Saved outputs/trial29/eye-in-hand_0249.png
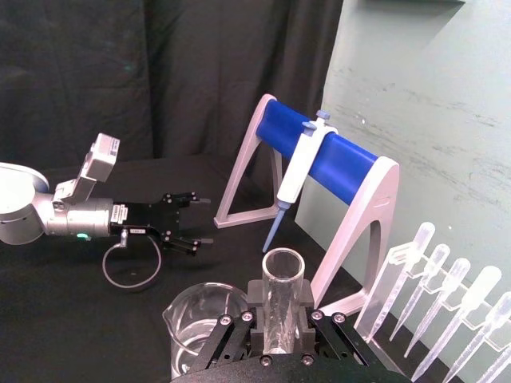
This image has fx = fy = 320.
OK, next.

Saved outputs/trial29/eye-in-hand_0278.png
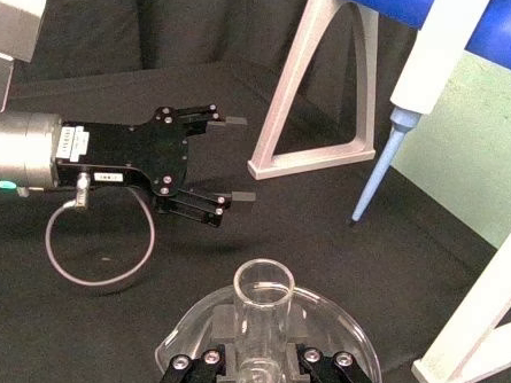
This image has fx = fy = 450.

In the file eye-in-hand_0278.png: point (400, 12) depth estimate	35.3 centimetres
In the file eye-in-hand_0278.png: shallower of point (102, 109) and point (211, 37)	point (102, 109)
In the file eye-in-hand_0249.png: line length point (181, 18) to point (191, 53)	8.0 centimetres
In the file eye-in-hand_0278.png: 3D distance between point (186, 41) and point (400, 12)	48.2 centimetres
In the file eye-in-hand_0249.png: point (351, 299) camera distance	51.1 centimetres
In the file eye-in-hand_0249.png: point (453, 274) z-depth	31.4 centimetres
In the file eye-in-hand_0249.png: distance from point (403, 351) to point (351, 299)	10.1 centimetres
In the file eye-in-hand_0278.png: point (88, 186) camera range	32.0 centimetres
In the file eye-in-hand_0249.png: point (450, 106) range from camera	65.9 centimetres
